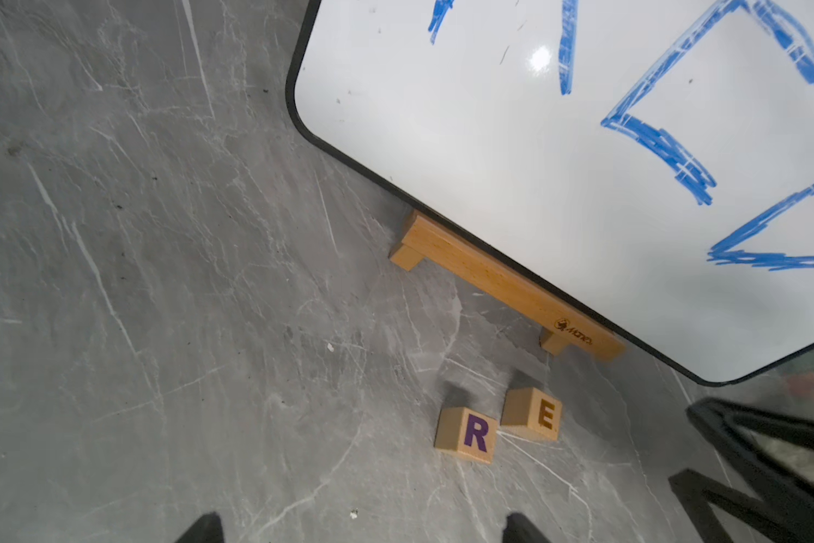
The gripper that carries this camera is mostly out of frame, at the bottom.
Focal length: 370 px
How deep is the wooden stand at (431, 242) relative to the fingertips, in the gripper's pointing direction, in centimetres? Leave out the unit. 17.6
Robot, how far are your fingertips from the whiteboard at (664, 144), in centimetres? Leave out the unit. 24.6
Does the end effector need a leftward or rightward shift to align with the light-wood letter block at (464, 428)? right
How far ahead of your fingertips is the light-wood letter block at (464, 428), counting only the way the gripper faces, in centimetres? Leave out the unit. 12.9
In this picture, the wooden stand at (431, 242) is left of the gripper or right? right
In the image, to point at the wooden stand at (431, 242), up or down for the end effector? up
